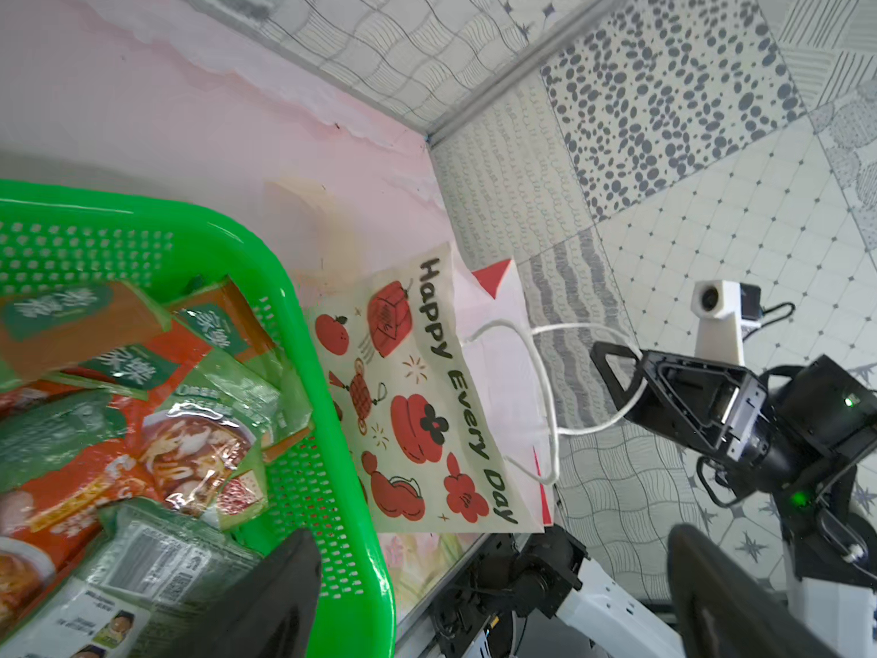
The remaining forward travel before the fingers are even with the green basket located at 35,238 is 166 mm.
The remaining forward travel before the fingers are even with the packet located at 62,319 is 118 mm.
The TCP, moving up or down in the tool frame to center on the green basket, needs to go 29 mm up.
The horizontal and vertical correction to target the packet located at 62,319 is 223 mm to the left and 2 mm up.
